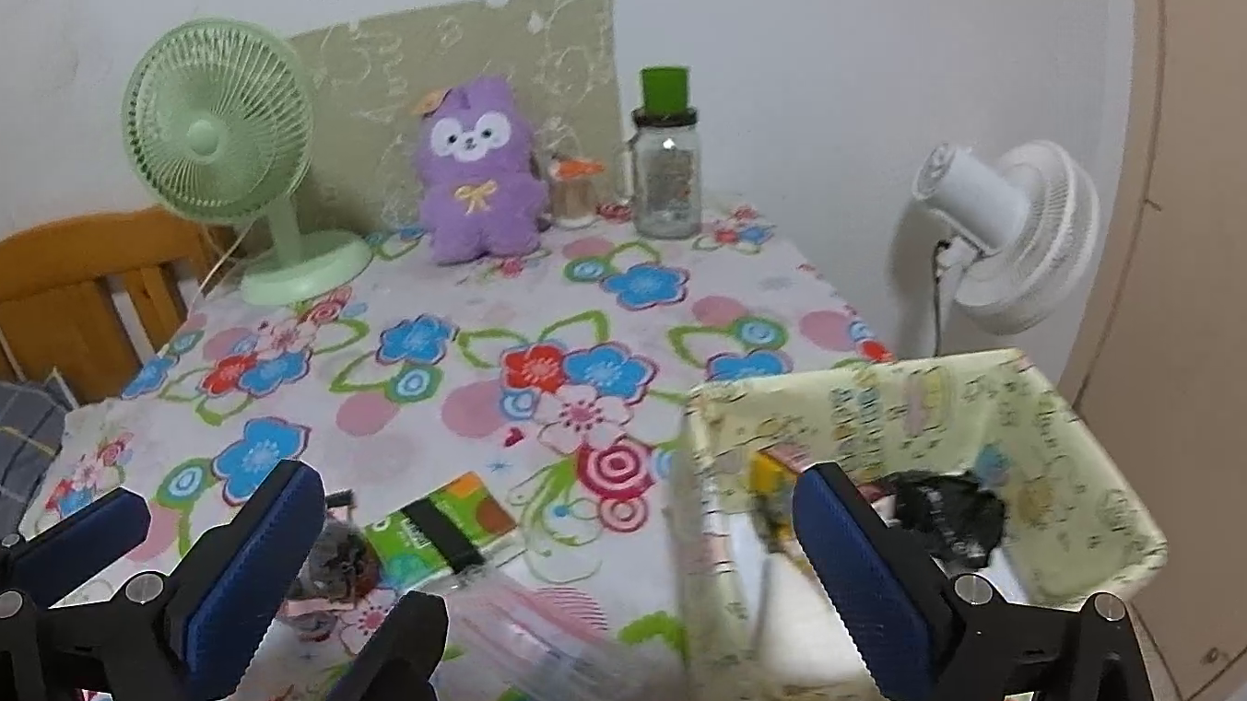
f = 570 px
**Which has the larger depth value, the purple plush near (481, 191) or the pale yellow patterned box near (983, 415)?**
The purple plush

**Is the breadth of the purple plush near (481, 191) smaller than 6 cm?**
No

